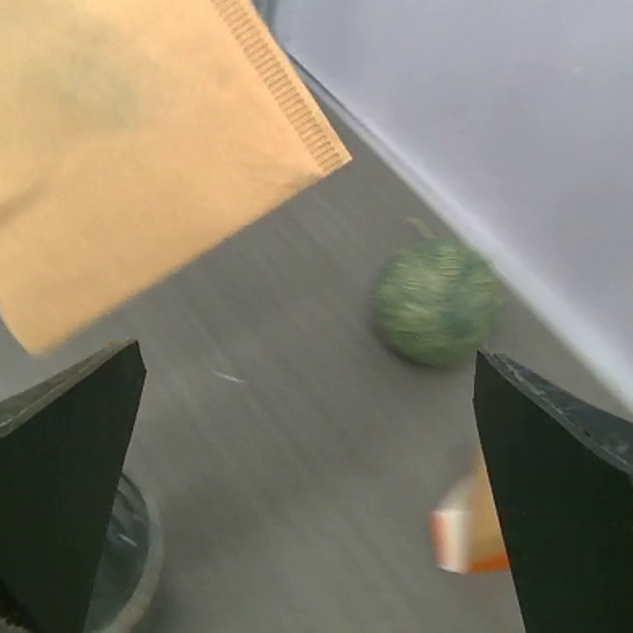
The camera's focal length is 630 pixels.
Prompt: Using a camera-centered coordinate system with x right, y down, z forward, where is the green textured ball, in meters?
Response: (0.109, 0.004, 0.555)

